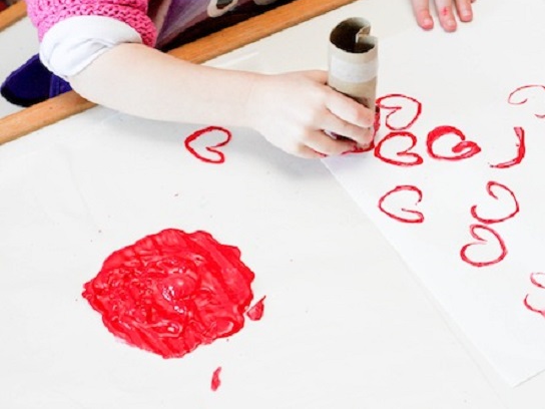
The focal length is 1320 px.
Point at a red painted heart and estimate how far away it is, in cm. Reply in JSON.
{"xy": [450, 144], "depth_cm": 114.6}
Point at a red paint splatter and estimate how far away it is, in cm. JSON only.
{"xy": [172, 293], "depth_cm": 105.9}
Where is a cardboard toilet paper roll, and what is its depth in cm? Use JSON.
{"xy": [354, 61], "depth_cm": 104.2}
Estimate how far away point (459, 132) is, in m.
1.153
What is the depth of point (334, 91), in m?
1.085
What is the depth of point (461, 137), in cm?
115.0
